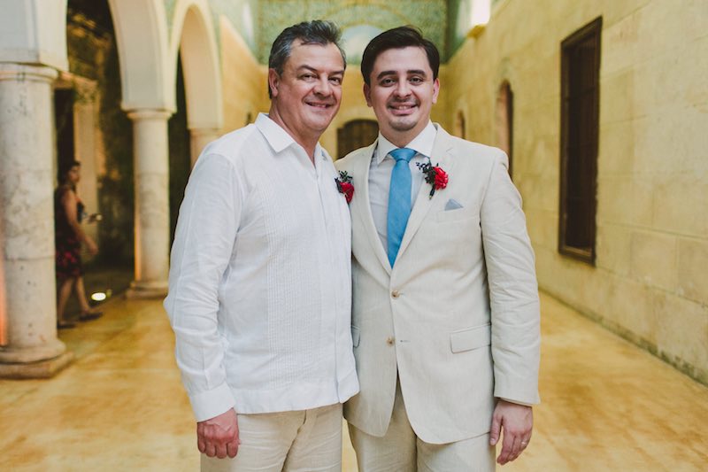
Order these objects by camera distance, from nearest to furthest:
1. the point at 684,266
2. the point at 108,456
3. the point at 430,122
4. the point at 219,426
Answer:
the point at 219,426 < the point at 430,122 < the point at 108,456 < the point at 684,266

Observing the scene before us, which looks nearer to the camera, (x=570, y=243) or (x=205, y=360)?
(x=205, y=360)

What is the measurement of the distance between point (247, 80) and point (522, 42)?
742 cm

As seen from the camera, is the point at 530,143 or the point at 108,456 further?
the point at 530,143

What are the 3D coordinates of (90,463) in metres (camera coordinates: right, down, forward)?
(-1.30, 1.13, 3.22)

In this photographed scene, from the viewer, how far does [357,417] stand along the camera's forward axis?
1884mm

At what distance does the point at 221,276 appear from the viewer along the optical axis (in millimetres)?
1690

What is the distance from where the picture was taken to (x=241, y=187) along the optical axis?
1685 mm

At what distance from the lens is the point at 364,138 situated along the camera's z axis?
711 inches

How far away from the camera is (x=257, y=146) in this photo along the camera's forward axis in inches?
69.1

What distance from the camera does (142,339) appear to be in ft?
19.2

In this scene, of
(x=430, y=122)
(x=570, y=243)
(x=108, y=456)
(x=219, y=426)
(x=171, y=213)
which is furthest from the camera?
(x=171, y=213)

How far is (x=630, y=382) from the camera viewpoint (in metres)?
4.43

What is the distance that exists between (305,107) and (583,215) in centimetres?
600

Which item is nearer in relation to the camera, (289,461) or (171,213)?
(289,461)

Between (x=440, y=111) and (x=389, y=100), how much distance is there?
51.7ft

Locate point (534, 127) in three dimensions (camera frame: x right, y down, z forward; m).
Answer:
(2.33, -1.39, 8.41)

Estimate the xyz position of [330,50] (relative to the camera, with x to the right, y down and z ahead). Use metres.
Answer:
(-0.07, -0.52, 1.82)

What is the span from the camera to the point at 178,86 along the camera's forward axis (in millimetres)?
12773

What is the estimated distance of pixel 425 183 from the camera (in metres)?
1.82

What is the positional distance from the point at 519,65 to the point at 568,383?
593 cm

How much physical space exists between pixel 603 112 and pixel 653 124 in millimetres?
1037

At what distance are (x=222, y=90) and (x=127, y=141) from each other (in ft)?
6.13
